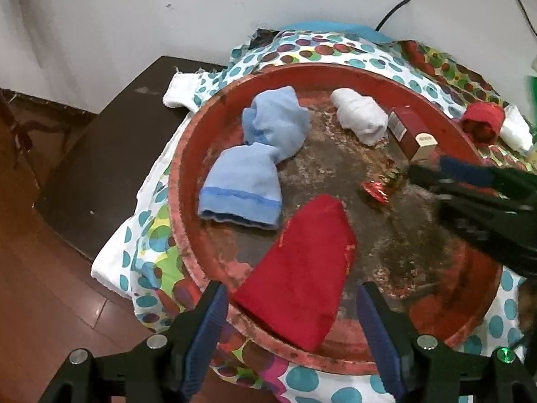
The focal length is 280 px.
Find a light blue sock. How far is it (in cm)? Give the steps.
Pixel: (274, 120)
Edge pixels: (256, 95), (295, 153)
Size in pixels = √((295 - 256)² + (153 - 95)²) = 70 px
Actual size ≈ 6.5 cm
Distance from the camera = focal length · actual size / size in pixels = 280 · 6.5 / 70 = 26.0 cm
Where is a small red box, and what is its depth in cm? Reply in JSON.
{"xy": [412, 136], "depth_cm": 27.9}
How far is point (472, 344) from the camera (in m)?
0.203
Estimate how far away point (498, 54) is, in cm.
33.6
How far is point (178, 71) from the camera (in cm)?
55.1
